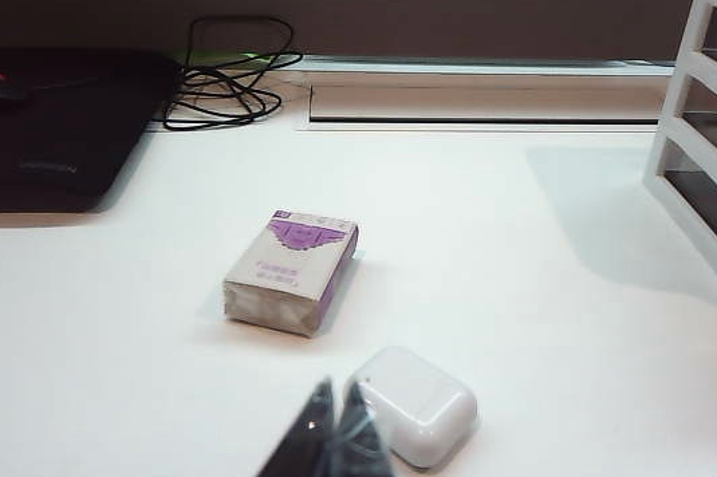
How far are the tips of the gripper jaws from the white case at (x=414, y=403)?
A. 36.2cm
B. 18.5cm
B.
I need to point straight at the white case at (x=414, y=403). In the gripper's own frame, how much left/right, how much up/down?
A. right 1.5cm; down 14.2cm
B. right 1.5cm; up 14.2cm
A.
